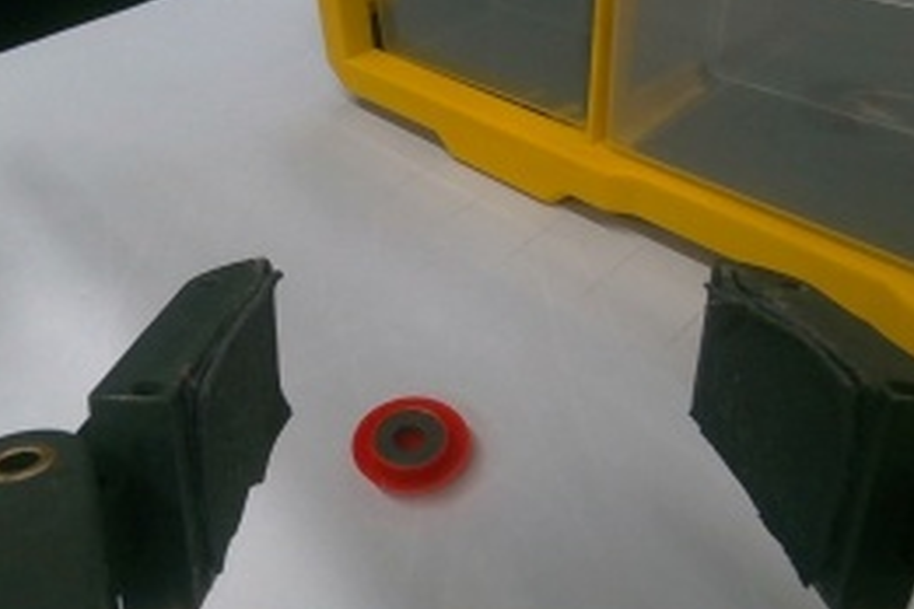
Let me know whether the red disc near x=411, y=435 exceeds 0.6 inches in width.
yes
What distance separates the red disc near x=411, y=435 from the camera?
Depth: 19.2 centimeters.
